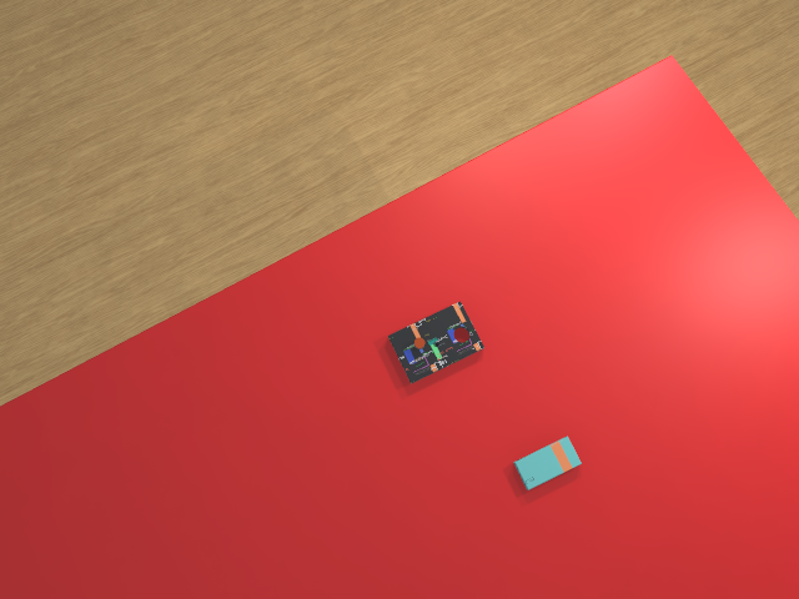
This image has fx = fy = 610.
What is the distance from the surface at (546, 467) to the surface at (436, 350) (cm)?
17.4

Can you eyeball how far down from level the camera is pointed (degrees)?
76

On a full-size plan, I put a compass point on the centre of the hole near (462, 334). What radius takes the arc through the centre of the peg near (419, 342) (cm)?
5.0

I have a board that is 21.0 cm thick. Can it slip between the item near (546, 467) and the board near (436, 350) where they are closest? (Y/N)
N.

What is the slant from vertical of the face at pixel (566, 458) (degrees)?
90

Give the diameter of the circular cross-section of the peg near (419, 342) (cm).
1.2

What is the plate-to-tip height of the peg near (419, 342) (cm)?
0.8

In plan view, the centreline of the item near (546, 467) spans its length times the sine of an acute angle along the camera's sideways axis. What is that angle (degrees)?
67

